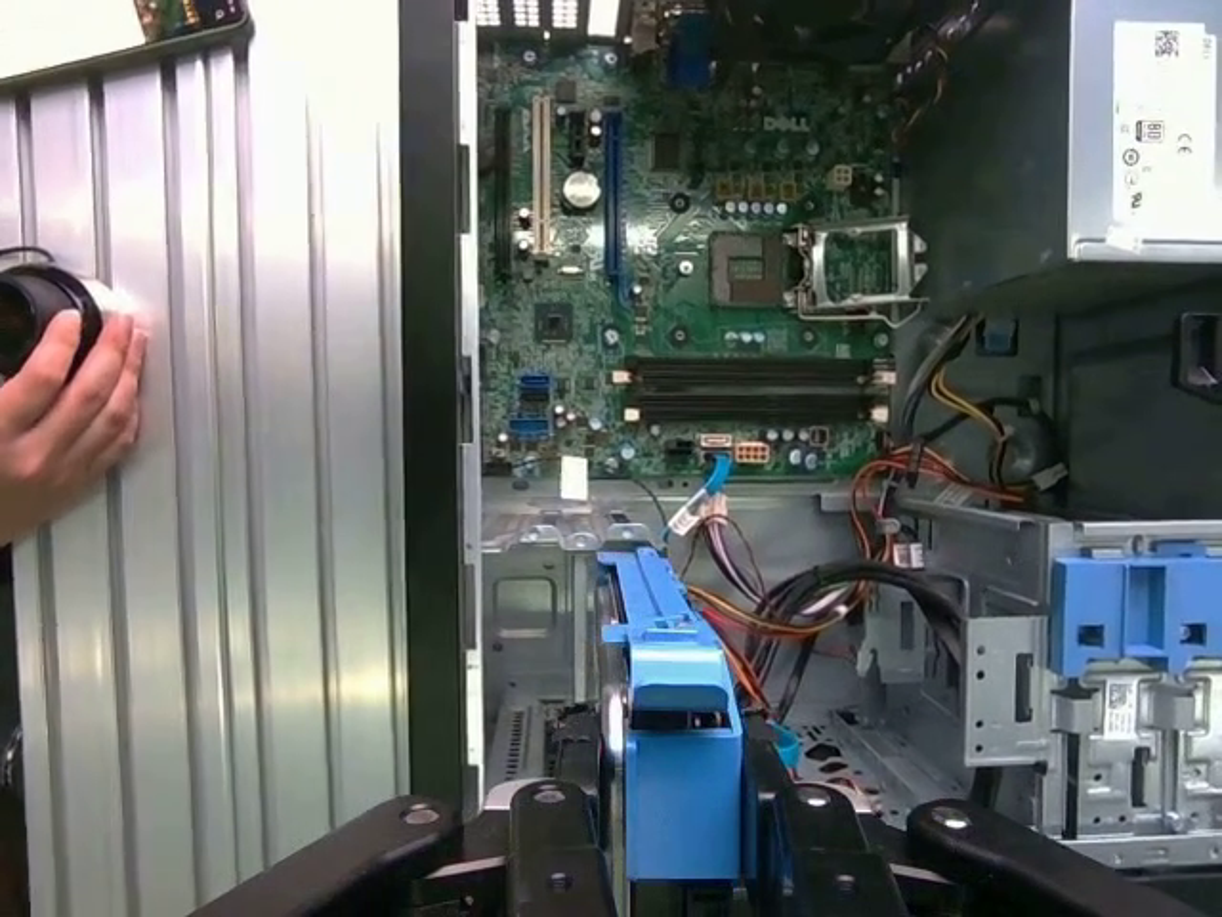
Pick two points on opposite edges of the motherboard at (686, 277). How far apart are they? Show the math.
True size: about 22.7 cm
Opposite edges: (685, 473), (688, 62)
Apparent size = sqrt((688 - 685)^2 + (473 - 62)^2) = 411 px
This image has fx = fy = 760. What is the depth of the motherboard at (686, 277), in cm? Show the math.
Depth = focal length * true size / apparent size = 760 * 22.7 / 411 = 42.0 cm
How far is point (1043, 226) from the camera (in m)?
0.312
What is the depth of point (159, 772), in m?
0.436
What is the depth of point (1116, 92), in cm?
29.6
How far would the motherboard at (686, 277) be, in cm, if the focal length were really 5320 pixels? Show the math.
Depth = focal length * true size / apparent size = 5320 * 22.7 / 411 = 293.8 cm
